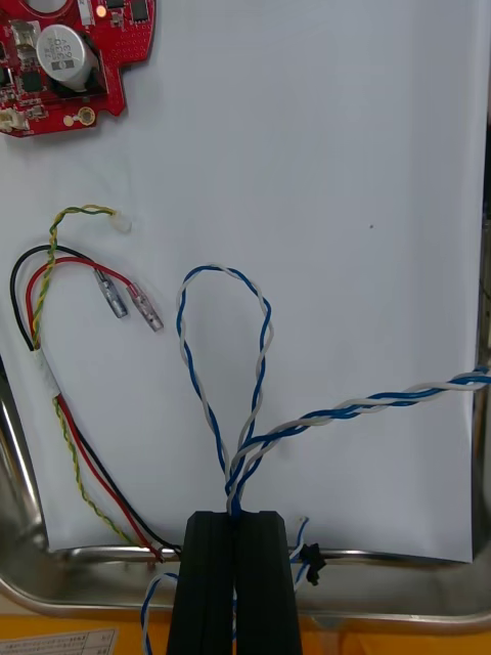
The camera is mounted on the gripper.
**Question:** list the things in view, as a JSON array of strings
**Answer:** ["red circuit board", "blue and white twisted wires", "red and black wires", "yellow and green twisted wires", "white sheet", "metal tray", "black gripper fingers"]

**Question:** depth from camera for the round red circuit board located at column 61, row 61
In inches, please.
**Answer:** 5.0 inches

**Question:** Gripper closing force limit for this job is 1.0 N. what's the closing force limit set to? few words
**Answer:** 1.0 N

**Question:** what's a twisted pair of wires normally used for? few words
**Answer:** carrying electrical signals or power

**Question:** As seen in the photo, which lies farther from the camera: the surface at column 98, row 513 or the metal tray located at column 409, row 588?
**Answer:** The surface at column 98, row 513

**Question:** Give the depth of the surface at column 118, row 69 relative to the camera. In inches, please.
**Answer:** 5.6 inches

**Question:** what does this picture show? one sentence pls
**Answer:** Black gripper fingers are at a looped blue and white twisted wire over a white sheet in a metal tray, with other wires and part of a red circuit board to the left.

